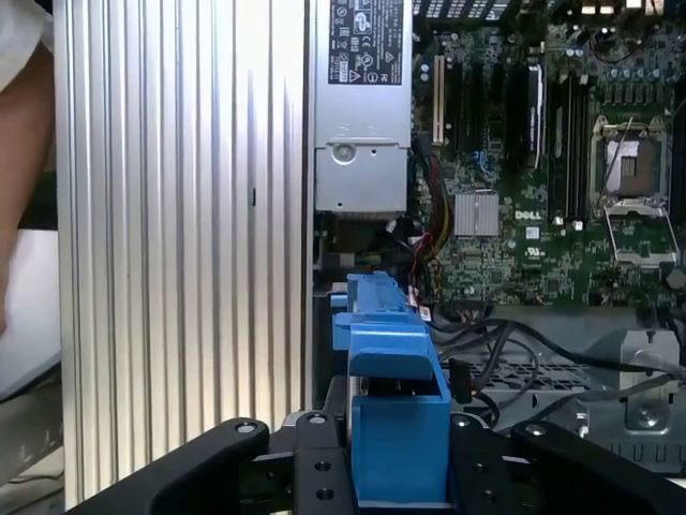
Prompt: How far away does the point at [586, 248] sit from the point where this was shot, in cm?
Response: 43.2 centimetres.

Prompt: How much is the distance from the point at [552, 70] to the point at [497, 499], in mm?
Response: 445 millimetres.

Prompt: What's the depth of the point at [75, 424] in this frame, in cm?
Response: 46.1 centimetres.

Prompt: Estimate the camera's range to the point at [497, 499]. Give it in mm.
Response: 79 millimetres.

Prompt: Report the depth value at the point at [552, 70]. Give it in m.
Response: 0.413 metres.

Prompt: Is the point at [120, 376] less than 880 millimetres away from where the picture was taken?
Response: Yes.

